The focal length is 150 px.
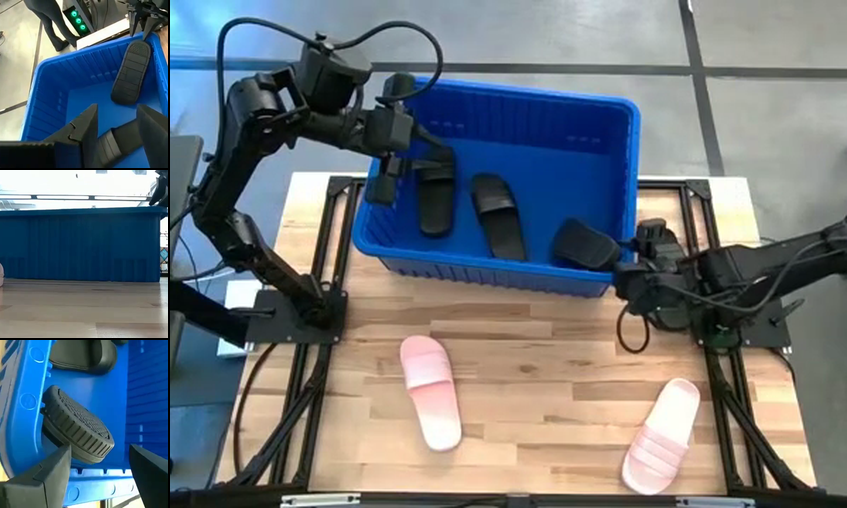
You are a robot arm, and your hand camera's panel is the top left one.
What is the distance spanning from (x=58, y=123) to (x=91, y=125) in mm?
566

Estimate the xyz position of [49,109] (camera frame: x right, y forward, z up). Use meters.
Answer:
(-0.124, 0.586, -0.097)

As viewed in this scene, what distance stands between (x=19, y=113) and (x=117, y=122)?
5.686 feet

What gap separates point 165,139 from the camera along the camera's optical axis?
62 millimetres

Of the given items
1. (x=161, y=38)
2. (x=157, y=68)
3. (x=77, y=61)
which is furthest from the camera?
(x=161, y=38)

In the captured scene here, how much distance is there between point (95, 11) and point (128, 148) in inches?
92.43

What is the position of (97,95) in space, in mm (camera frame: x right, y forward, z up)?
(60, 655, -48)

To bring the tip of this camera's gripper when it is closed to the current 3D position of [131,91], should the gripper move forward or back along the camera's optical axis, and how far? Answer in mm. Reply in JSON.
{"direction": "forward", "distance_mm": 398}

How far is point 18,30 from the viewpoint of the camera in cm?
333.4

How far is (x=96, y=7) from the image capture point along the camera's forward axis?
2.59 metres

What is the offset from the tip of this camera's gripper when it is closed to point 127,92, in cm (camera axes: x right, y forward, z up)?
(12.7, 41.3, -1.0)

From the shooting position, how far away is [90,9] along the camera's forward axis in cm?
239.9

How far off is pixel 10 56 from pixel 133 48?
111.47 inches

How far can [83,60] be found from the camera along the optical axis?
556 mm

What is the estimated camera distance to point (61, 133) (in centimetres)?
6.4

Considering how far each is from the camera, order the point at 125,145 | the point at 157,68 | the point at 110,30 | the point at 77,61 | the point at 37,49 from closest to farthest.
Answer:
the point at 157,68 → the point at 125,145 → the point at 77,61 → the point at 110,30 → the point at 37,49

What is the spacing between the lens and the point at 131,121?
0.53m

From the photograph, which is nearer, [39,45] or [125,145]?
[125,145]

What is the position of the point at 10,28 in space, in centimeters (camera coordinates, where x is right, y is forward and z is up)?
(-157.3, 356.8, 122.0)

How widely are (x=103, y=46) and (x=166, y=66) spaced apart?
21.5cm

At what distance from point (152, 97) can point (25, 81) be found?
2052 millimetres

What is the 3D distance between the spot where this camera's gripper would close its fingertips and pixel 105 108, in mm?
509

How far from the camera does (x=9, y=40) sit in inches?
128.91

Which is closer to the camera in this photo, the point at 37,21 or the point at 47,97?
the point at 47,97

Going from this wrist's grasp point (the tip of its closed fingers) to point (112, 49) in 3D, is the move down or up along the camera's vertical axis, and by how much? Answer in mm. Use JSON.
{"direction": "up", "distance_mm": 137}

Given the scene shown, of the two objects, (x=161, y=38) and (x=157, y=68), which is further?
(x=161, y=38)

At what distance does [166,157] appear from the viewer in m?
0.06
